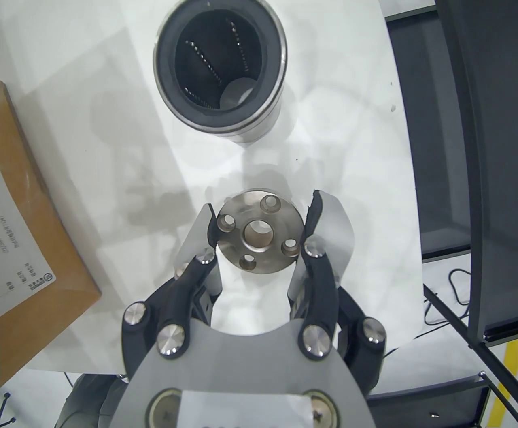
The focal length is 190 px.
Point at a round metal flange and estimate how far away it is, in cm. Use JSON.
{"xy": [256, 231], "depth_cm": 11.6}
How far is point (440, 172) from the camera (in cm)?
59.1
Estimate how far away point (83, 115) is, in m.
0.152
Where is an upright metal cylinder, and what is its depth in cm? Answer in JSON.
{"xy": [221, 68], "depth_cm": 10.8}
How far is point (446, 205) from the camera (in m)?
0.603
